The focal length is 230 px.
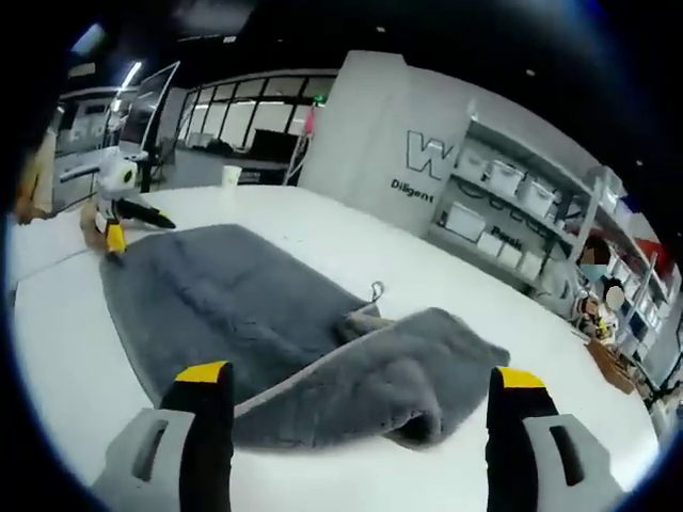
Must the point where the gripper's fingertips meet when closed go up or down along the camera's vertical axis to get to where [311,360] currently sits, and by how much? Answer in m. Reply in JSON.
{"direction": "down", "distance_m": 0.035}

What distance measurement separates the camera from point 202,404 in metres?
0.063

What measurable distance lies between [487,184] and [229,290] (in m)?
2.038

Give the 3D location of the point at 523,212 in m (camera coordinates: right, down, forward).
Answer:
(1.930, -0.614, 2.015)

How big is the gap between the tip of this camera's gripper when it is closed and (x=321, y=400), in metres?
0.071

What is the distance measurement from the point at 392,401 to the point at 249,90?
5.431 metres

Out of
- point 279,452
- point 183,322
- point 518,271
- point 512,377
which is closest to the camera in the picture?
point 512,377

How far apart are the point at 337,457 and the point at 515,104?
324.4cm

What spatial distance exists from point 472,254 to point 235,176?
2420mm

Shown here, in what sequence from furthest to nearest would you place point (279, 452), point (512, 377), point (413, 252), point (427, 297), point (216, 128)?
1. point (216, 128)
2. point (413, 252)
3. point (427, 297)
4. point (279, 452)
5. point (512, 377)

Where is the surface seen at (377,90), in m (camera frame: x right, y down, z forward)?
(0.273, -2.158, 2.141)

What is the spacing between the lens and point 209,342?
175 mm

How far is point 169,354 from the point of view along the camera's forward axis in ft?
0.453

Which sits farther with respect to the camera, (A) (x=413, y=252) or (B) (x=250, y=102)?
(B) (x=250, y=102)

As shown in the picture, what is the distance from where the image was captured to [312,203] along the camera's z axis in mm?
882

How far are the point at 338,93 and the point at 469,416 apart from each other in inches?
122.93

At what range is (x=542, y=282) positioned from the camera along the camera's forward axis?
190.4 centimetres

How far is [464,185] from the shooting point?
2.214m

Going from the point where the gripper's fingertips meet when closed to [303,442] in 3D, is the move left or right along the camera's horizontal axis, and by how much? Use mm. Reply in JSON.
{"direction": "left", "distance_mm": 50}

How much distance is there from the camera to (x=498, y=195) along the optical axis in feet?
5.190

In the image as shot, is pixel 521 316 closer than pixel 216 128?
Yes

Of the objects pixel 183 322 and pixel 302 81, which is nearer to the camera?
pixel 183 322

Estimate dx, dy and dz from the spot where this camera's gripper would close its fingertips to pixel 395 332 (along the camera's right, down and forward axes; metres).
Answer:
(0.037, 0.023, 0.131)

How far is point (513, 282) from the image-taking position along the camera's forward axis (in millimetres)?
2207

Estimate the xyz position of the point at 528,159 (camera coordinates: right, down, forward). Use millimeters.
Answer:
(1775, -1093, 1606)

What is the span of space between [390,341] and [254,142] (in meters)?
4.214

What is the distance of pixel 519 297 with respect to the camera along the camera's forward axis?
738 mm
